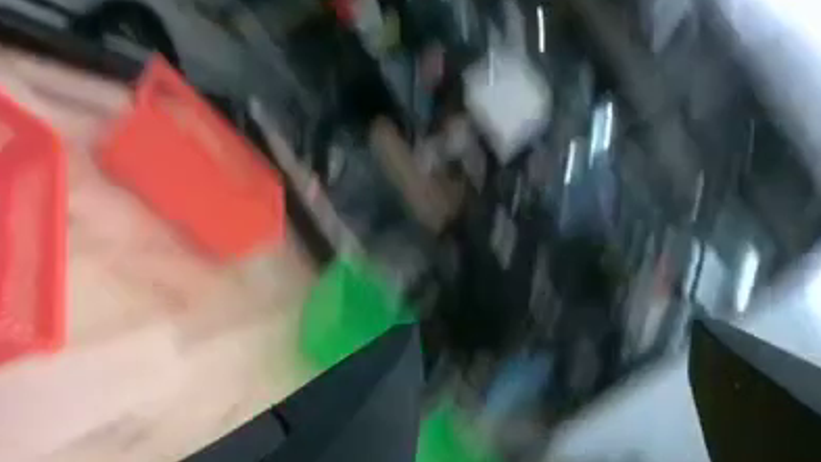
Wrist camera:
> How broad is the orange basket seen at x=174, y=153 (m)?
My estimate is 0.142 m.
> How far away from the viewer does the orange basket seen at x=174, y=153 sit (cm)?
Roughly 49.9 cm from the viewpoint.
